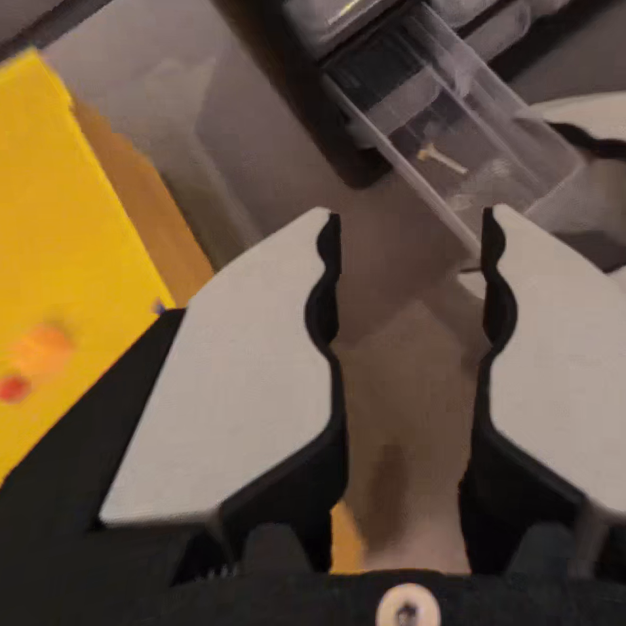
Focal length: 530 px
Pixel (610, 545) further away than the screw seen at (441, 158)? Answer yes or no. Answer: no
Pixel (347, 133) further away than pixel (75, 242)? Answer yes or no. Answer: no
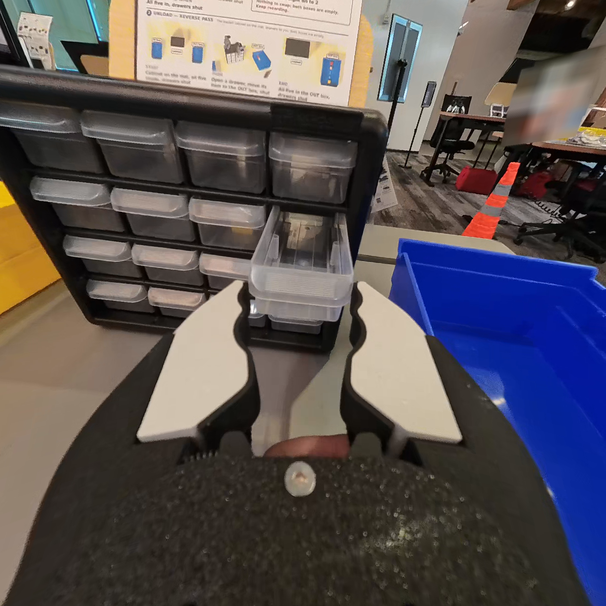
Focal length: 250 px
The cabinet seen at (183, 210) further away than pixel (185, 595)? Answer yes or no. Answer: yes
Pixel (29, 15) further away than pixel (361, 383)? Answer yes or no. Answer: yes
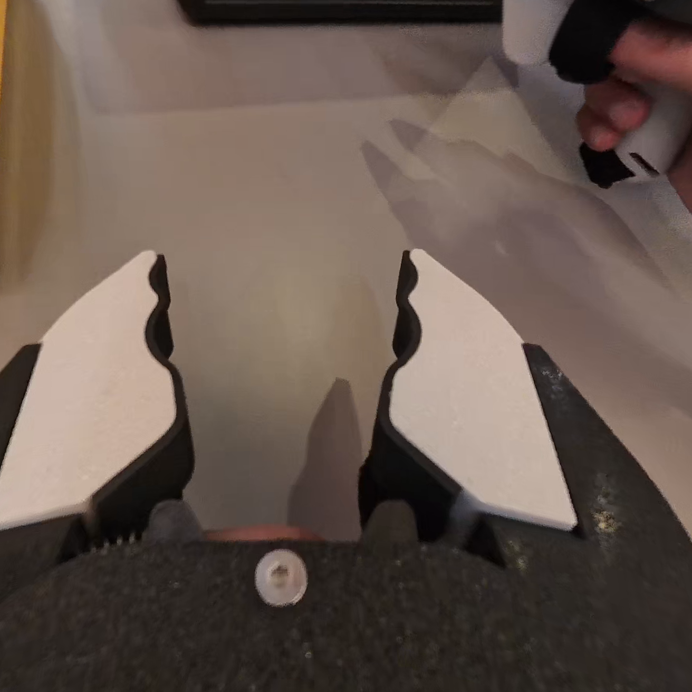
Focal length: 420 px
Pixel (112, 228) further away than pixel (240, 0)? Answer yes or no. Answer: no
The drawer cabinet seen at (329, 6) further away than pixel (154, 412)? Answer yes or no. Answer: yes
